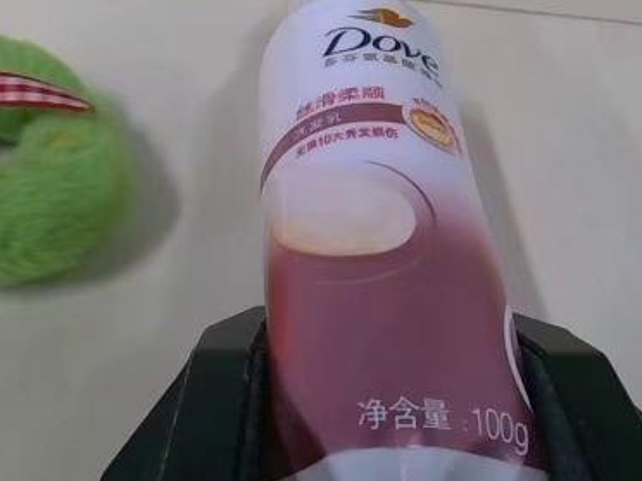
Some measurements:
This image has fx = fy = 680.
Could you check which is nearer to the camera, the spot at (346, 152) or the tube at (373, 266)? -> The tube at (373, 266), I think.
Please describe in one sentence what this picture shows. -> A white and pinkish-purple Dove container with Chinese text is positioned between two black gripper fingers above a pale surface, with a fuzzy ring-like object bearing a red-and-white checked ribbon partly visible on the left.
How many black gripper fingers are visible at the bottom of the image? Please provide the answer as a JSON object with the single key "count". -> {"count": 2}
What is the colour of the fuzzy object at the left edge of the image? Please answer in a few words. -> Bright green
